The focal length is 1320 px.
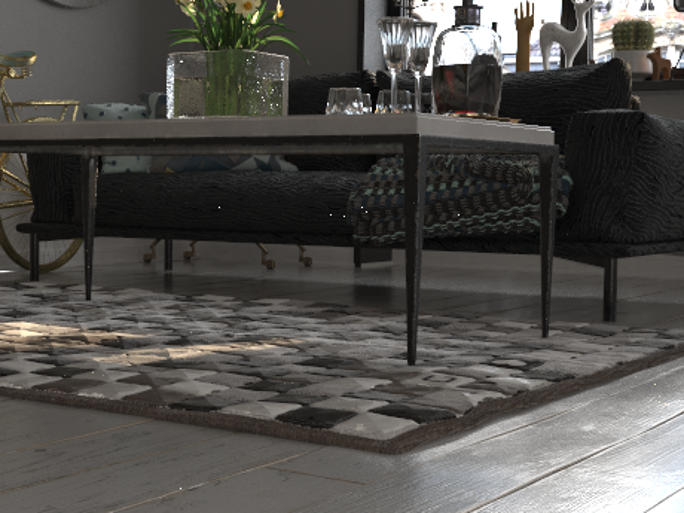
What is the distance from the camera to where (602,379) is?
8.32 ft

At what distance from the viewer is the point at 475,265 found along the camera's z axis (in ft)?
19.7

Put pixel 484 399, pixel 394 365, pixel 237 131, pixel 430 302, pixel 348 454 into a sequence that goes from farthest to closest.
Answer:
pixel 430 302 > pixel 237 131 > pixel 394 365 > pixel 484 399 > pixel 348 454

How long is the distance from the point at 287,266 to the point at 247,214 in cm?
168

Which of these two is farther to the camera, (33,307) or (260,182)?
(260,182)

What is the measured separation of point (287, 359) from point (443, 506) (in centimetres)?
111

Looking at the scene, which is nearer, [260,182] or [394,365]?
[394,365]

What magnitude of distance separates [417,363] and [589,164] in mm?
1326

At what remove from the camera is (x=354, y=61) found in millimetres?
5966

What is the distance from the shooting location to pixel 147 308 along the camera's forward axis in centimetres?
365

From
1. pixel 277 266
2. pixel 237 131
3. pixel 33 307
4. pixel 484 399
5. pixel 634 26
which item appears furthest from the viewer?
pixel 277 266

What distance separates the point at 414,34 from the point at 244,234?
1.45m

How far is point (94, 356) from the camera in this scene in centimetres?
260

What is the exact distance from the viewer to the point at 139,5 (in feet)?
19.8

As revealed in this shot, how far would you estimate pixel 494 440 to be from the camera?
6.36ft

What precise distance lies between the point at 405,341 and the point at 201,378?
829mm

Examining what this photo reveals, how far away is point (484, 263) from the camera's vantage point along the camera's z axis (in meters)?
5.99

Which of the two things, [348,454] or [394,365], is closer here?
[348,454]

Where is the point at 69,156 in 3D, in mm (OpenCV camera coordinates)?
(-992, -363, 4715)

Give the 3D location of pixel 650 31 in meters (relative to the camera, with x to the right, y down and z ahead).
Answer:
(1.23, -0.90, 5.42)

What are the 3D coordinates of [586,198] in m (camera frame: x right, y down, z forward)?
(0.67, -0.16, 3.73)

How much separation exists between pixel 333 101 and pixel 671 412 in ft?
3.80

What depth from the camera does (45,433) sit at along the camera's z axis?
1882mm
